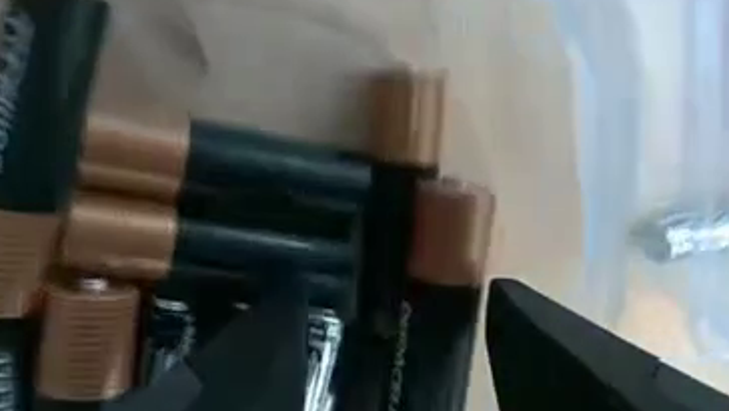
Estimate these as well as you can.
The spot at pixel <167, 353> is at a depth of 10.1 cm.
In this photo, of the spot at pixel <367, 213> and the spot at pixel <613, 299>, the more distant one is the spot at pixel <613, 299>.
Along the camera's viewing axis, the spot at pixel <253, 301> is 10.5 cm out.
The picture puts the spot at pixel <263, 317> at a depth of 8.8 cm.
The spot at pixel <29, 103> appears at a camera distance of 8.8 cm.
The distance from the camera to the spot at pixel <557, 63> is 15.5 cm.
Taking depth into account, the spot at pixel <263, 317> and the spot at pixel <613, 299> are 11.8 cm apart.
